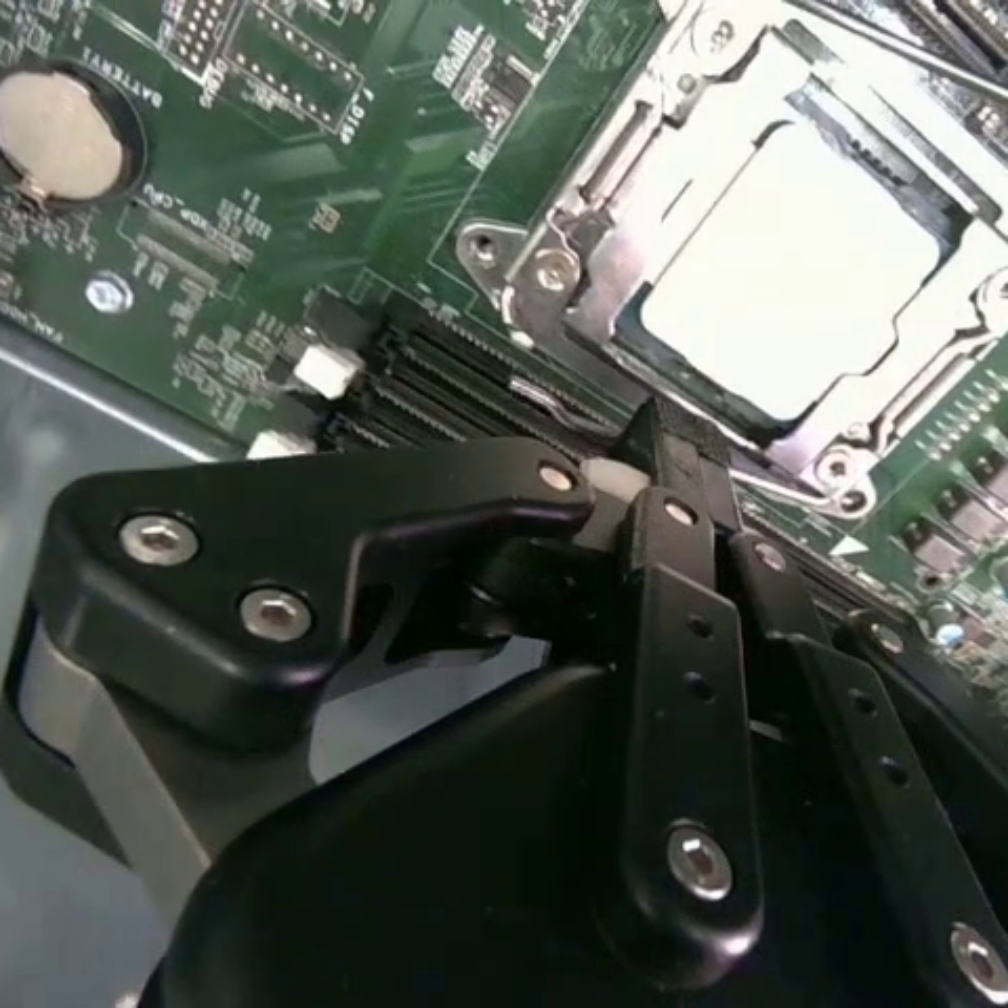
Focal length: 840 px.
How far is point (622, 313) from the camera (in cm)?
15.5
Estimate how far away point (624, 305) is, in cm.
15.3
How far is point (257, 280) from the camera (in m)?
0.155
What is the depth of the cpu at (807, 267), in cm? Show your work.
Real size ≈ 4.5 cm
Endpoints: (717, 383), (875, 181)
Size in the image = √((875 - 717)² + (383 - 181)²) = 256 px
Depth = focal length · real size / size in the image = 840 · 4.5 / 256 = 14.8 cm
